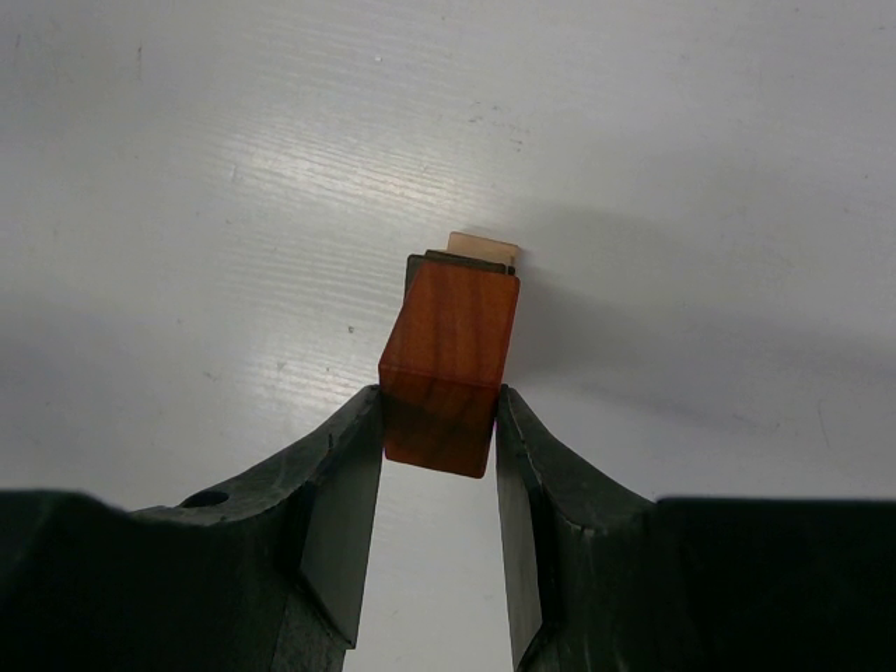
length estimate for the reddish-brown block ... 56mm.
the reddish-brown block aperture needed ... 30mm.
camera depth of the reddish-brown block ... 141mm.
